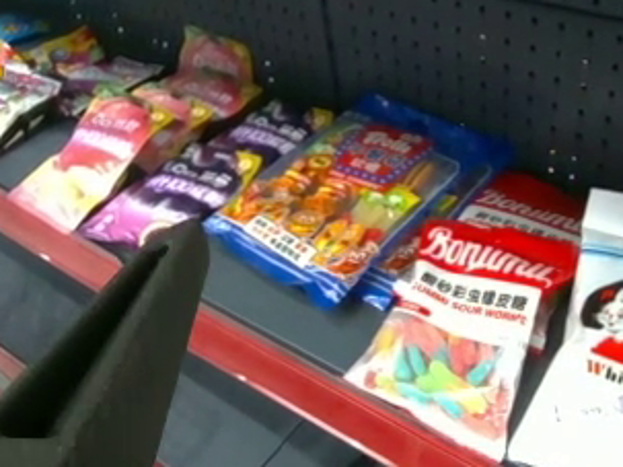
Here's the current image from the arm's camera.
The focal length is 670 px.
The surface at (79, 64) further away than the surface at (356, 315)? Write 1 for yes and 0 for no. 1
Which is closer: the surface at (233, 177), the surface at (264, 451)? The surface at (233, 177).
Does the surface at (408, 237) appear closer to the camera than the surface at (110, 38) in this picture? Write 1 for yes and 0 for no. 1
the depth at the surface at (350, 328)? Approximately 20.4 inches.
